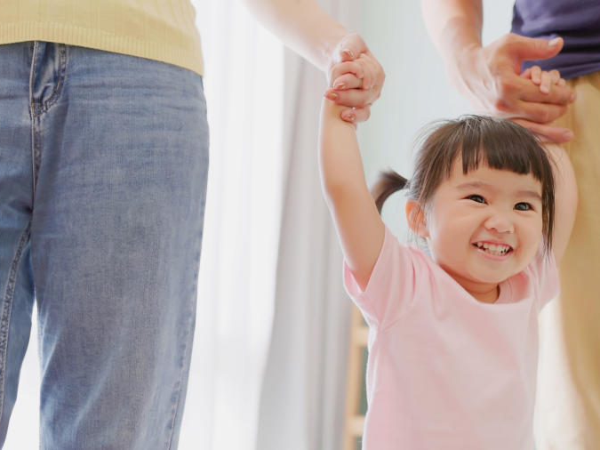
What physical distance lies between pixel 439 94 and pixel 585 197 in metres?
1.71

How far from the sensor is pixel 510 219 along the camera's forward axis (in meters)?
0.99

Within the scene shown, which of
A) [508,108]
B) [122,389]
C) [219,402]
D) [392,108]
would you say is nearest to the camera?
[122,389]

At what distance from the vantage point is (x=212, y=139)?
2267 mm

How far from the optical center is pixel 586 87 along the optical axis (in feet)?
3.54

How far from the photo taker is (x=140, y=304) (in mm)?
873

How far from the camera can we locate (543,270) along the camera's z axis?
1.07 meters

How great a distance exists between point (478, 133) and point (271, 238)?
146 centimetres

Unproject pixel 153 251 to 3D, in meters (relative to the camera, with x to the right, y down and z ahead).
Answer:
(-0.17, 0.03, 0.88)

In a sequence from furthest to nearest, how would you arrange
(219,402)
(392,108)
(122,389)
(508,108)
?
1. (392,108)
2. (219,402)
3. (508,108)
4. (122,389)

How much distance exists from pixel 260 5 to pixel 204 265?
119 cm

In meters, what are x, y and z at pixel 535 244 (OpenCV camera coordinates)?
(0.33, 0.03, 1.01)

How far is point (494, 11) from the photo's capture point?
8.33 ft

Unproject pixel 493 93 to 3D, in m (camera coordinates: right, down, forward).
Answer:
(0.29, -0.20, 1.11)

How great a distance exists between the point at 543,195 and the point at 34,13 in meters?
0.71

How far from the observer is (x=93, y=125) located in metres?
0.88

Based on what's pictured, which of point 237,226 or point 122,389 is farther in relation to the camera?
point 237,226

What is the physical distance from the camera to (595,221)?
1.04 meters

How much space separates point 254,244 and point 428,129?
1337 millimetres

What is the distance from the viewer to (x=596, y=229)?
1.04m

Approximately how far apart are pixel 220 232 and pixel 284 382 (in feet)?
1.88

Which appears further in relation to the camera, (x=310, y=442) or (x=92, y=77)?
(x=310, y=442)

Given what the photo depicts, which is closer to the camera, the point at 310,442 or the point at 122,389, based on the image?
the point at 122,389
